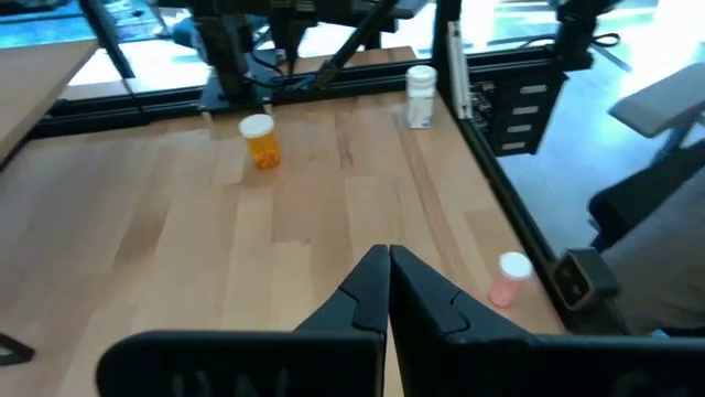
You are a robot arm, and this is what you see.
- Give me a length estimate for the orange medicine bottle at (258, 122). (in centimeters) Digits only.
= 8
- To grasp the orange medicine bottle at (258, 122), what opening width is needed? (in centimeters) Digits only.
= 4
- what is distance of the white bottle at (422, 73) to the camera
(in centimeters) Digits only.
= 51
